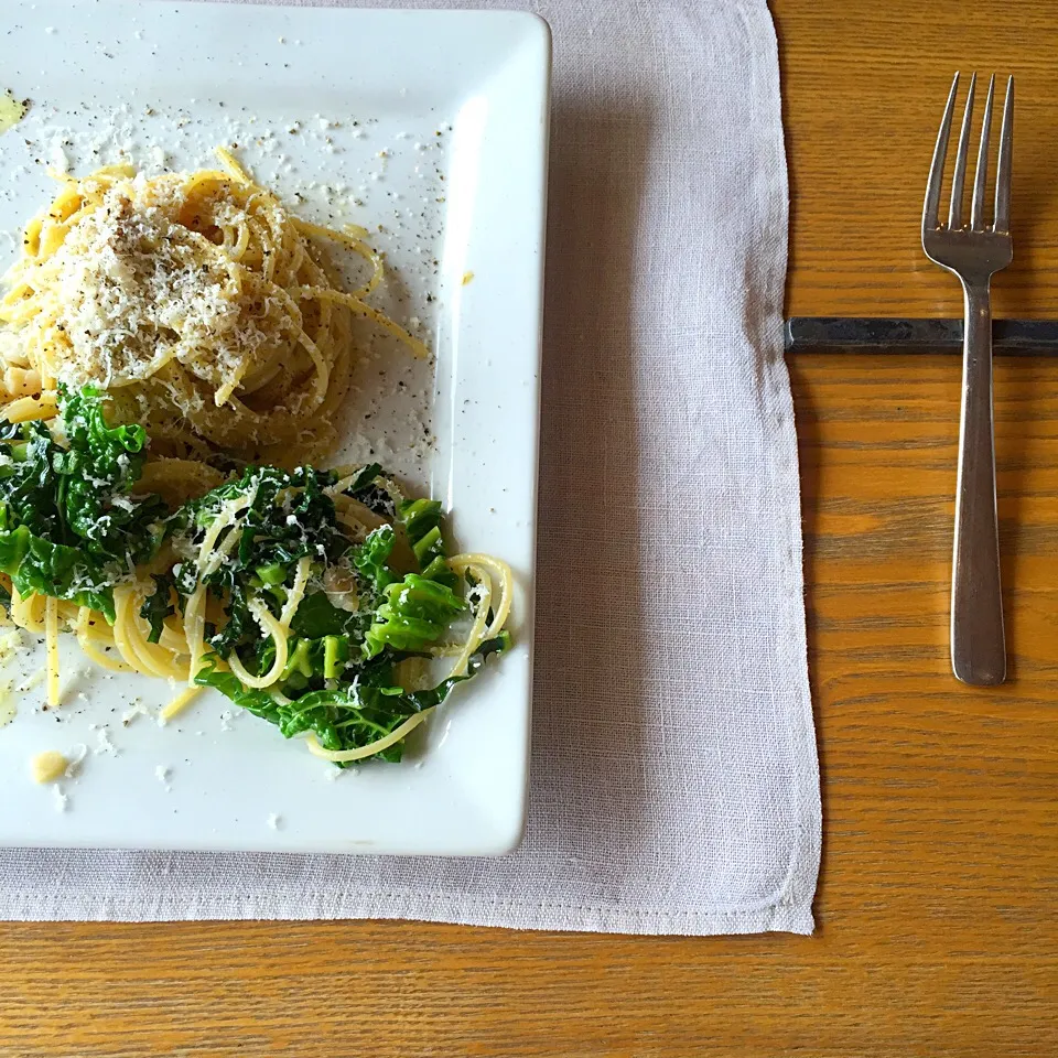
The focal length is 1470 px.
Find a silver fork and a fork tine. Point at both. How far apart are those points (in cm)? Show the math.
Silver fork: pixel (975, 418), depth ≈ 47.9 cm
Fork tine: pixel (939, 164), depth ≈ 50.8 cm
Gap in the image plane ≈ 9.0 cm
Depth gap = 50.8 - 47.9 = 2.9 cm
Straight-line distance = √(gap in the image plane² + depth gap²) = √(9.0² + 2.9²) = 9.5 cm
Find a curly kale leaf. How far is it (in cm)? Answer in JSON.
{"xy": [347, 703], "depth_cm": 42.4}
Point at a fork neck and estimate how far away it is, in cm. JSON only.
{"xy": [978, 315], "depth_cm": 49.1}
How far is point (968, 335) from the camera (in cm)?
48.9
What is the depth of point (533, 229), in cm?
47.6
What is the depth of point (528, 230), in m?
0.48
